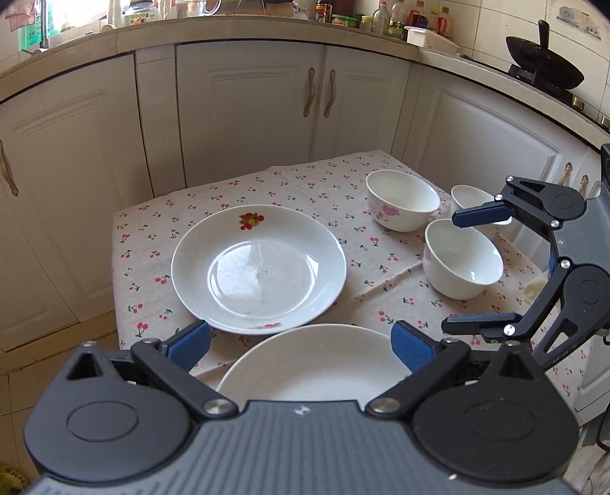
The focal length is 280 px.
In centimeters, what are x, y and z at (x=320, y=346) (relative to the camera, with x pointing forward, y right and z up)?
(22.7, 1.5, -7.5)

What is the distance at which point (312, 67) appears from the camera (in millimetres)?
621

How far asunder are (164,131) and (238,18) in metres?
0.294

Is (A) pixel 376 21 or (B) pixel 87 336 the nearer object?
(B) pixel 87 336

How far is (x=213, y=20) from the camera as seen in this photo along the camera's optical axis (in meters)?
0.384

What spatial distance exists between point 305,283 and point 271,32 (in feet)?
1.751

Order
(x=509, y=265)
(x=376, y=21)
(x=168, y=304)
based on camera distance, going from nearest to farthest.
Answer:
(x=168, y=304) < (x=509, y=265) < (x=376, y=21)

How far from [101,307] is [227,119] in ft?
2.146

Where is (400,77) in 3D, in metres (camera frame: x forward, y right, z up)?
(0.781, 0.332, 0.600)

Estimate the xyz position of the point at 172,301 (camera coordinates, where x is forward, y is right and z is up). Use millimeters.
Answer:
(273, -135, -48)

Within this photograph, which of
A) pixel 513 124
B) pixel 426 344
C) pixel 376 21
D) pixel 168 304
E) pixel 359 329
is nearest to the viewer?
pixel 426 344

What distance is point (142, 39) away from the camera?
13.30 inches

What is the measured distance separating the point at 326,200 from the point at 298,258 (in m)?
0.135

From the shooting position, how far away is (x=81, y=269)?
592mm

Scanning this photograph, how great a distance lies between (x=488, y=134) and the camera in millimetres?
654

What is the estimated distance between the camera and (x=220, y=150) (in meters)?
0.648

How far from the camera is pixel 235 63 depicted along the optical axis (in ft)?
1.691

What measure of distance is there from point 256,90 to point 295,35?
0.547 feet

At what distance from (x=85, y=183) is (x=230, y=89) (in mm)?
394

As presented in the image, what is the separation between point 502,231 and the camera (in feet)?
2.386

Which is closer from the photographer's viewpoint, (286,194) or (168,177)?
(286,194)

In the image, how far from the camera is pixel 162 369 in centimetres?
7.4
